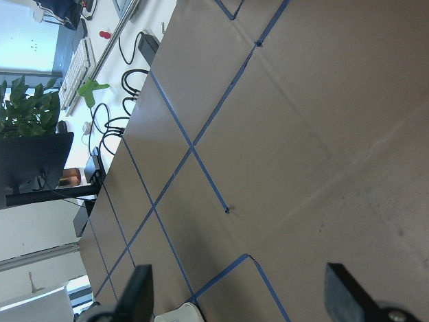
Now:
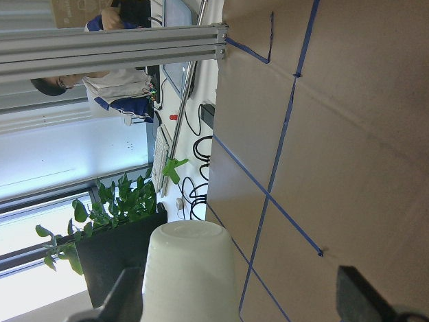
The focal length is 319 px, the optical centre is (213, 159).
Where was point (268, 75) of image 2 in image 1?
[228, 32]
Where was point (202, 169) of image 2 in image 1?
[126, 101]
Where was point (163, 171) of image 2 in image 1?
[79, 90]
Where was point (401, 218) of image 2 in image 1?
[305, 198]
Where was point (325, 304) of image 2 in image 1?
[216, 252]
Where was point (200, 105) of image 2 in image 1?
[140, 33]
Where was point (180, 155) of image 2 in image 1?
[101, 78]
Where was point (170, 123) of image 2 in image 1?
[98, 39]
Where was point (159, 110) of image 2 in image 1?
[87, 20]
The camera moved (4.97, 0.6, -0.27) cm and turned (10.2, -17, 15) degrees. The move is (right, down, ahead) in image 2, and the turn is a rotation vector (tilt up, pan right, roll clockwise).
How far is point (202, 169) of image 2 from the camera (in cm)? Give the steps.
Same point in image 1: (126, 101)
Lens distortion: small
With the camera's turn undone = (126, 101) rotated by (-10.2, 17, -15) degrees = (218, 170)
Disparity in x = 218 − 202 = 16 px
Pixels from centre = 218 − 213 = 5 px
Depth = (focal length × move right − pixels from centre × move ahead) / disparity = (319 × 4.97 − 5 × (-0.27)) / 16 = (1585.43 − (-1.35)) / 16 = 1586.78 / 16 = 99.2 cm
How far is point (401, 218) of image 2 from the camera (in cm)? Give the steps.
Same point in image 1: (305, 198)
Lens distortion: small
With the camera's turn undone = (305, 198) rotated by (-10.2, 17, -15) degrees = (443, 224)
Disparity in x = 443 − 401 = 42 px
Pixels from centre = 443 − 213 = 230 px
Depth = (focal length × move right − pixels from centre × move ahead) / disparity = (319 × 4.97 − 230 × (-0.27)) / 42 = (1585.43 − (-62.1)) / 42 = 1647.53 / 42 = 39.2 cm
